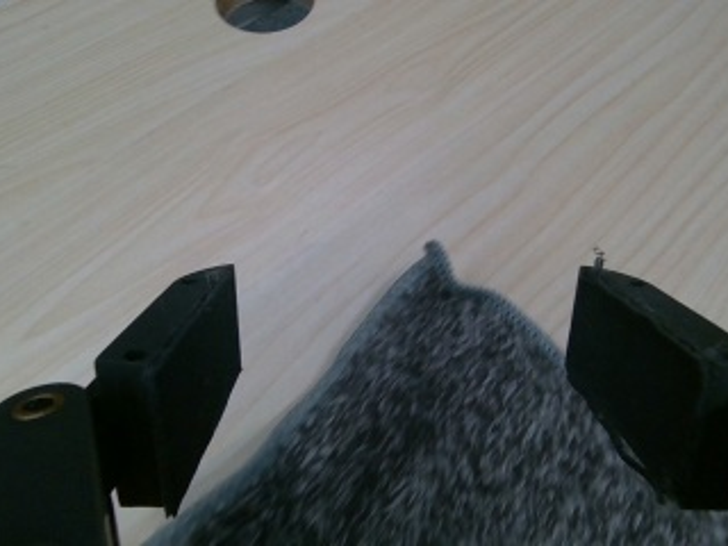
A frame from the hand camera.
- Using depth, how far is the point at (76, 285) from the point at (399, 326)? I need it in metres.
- My estimate is 0.12 meters.
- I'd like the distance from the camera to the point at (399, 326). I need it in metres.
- Roughly 0.17 meters.
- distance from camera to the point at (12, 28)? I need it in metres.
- The camera is 0.24 meters from the point at (12, 28).
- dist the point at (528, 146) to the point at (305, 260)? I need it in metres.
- Roughly 0.11 meters.
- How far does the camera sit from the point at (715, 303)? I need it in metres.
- Its depth is about 0.19 meters.
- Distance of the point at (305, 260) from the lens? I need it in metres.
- It's roughly 0.19 meters from the lens.
